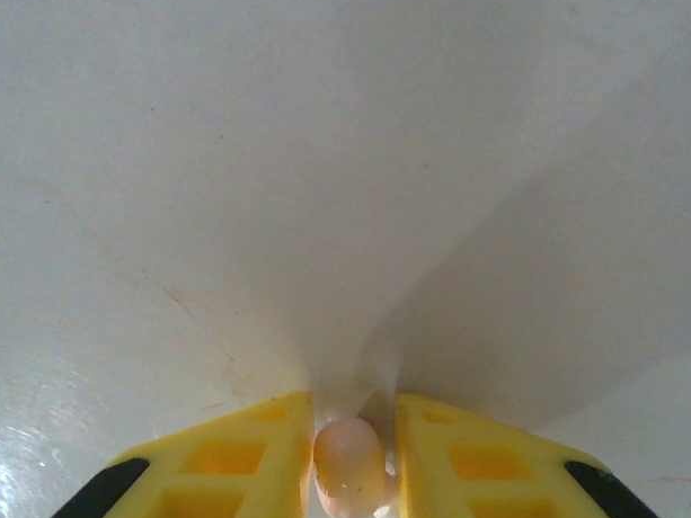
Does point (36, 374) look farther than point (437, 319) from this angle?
Yes

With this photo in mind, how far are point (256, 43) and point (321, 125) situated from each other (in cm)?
1.6

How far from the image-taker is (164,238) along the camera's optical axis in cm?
8.4

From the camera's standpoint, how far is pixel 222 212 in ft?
0.261

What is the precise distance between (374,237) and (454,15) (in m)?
0.036

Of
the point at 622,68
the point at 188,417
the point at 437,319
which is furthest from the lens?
the point at 188,417

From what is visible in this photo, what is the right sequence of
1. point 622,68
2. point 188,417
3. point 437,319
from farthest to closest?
1. point 188,417
2. point 437,319
3. point 622,68

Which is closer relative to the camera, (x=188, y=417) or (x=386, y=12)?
(x=386, y=12)

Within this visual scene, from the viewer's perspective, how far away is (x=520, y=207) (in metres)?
0.071

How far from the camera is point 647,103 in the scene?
61 millimetres

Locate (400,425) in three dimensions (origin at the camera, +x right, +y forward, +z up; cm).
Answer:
(1.0, 8.4, -3.1)

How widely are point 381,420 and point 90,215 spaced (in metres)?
0.071

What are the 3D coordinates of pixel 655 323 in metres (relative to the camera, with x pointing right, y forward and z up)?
(0.053, 0.075, -0.011)

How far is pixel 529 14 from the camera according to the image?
0.059m

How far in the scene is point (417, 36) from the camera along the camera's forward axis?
0.206 ft

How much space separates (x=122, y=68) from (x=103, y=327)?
55 mm

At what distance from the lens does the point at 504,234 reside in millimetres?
73

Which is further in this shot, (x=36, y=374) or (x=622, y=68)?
(x=36, y=374)

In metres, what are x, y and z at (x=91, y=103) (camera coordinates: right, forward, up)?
(-0.043, 0.075, 0.027)

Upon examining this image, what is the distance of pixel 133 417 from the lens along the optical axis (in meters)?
0.107

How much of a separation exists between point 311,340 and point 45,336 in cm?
6.3

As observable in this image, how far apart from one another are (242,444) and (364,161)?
0.049 m

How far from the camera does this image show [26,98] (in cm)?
7.7
